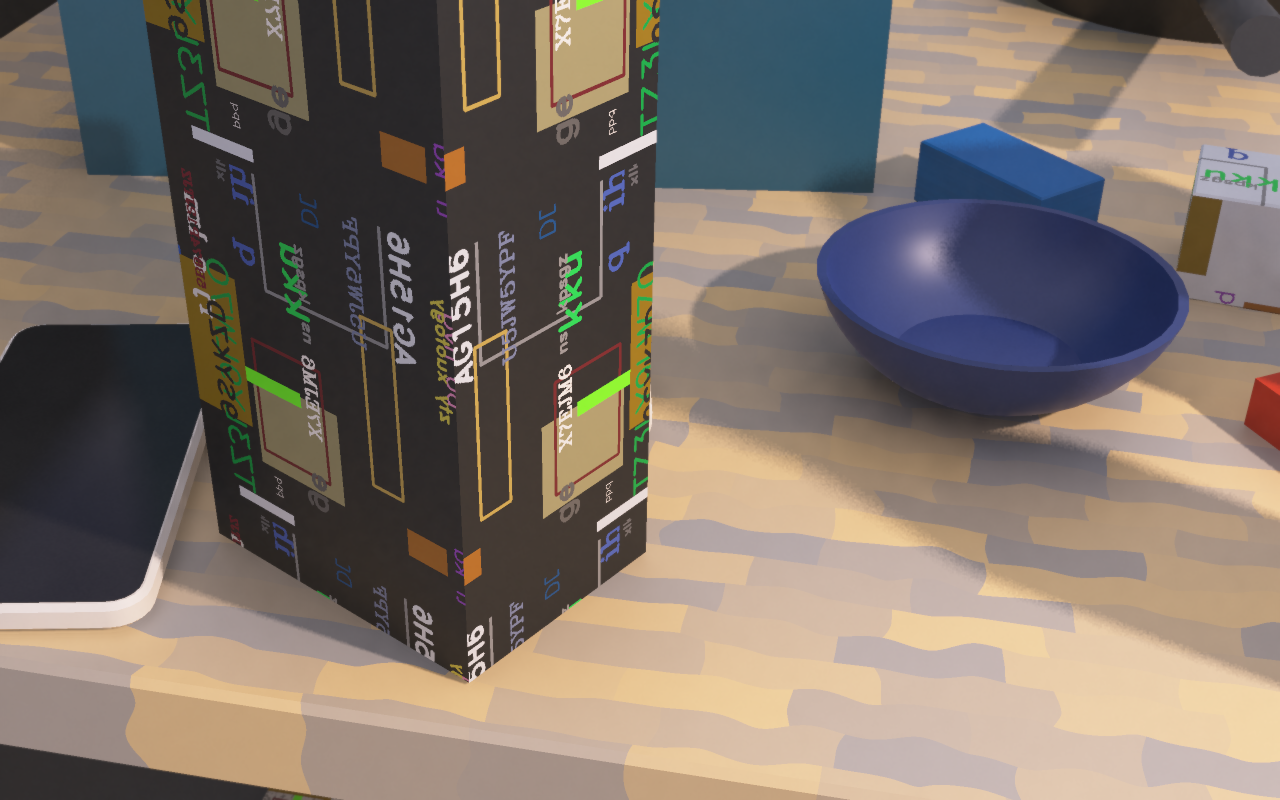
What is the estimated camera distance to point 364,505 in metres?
0.40

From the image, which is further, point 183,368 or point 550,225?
point 183,368

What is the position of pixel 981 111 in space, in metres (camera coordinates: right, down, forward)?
(0.145, -0.122, 0.708)

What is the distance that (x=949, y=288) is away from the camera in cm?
55.2

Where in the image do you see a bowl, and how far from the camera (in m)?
(1000, 303), 0.550 m

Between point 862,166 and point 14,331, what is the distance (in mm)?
307

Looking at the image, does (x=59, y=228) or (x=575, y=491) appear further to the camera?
(x=59, y=228)

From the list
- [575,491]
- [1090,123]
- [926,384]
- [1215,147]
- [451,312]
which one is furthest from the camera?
[1090,123]

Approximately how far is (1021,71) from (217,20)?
0.48 m

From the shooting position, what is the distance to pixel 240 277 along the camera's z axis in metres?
0.39

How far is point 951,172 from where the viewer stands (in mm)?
610

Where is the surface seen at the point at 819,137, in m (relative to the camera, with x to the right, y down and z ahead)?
(0.067, -0.098, 0.625)

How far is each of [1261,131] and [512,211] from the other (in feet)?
1.49

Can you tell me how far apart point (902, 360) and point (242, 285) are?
7.45 inches

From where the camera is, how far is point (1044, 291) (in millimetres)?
547

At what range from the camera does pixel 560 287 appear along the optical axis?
1.217 feet

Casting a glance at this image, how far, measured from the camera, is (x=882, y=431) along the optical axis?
0.50 meters

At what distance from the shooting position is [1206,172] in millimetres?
564
